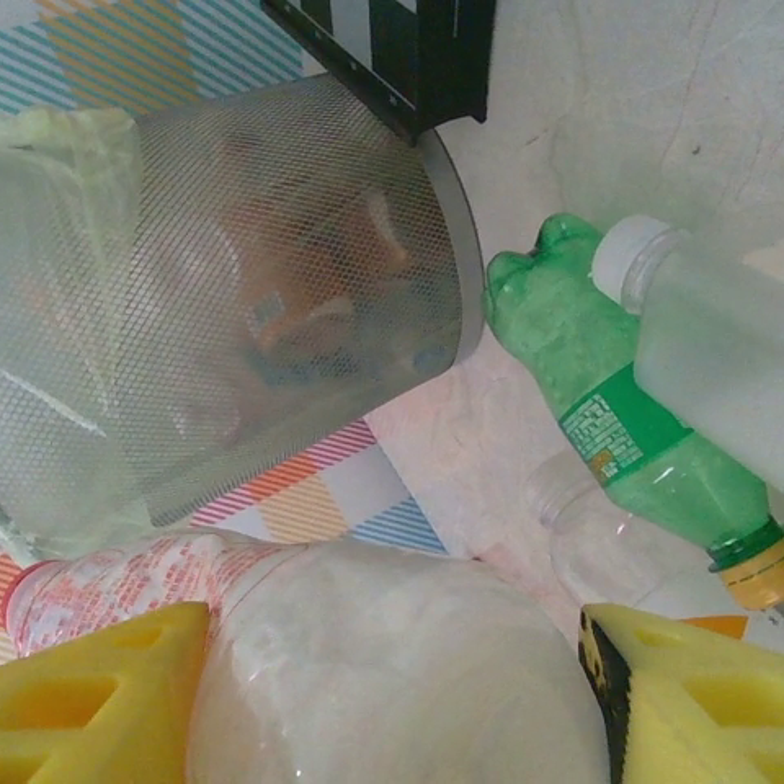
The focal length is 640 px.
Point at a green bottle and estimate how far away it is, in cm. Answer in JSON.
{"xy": [659, 469], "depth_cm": 22.2}
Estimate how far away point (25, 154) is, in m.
0.285
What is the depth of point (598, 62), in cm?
23.7
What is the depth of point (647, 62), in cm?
21.8
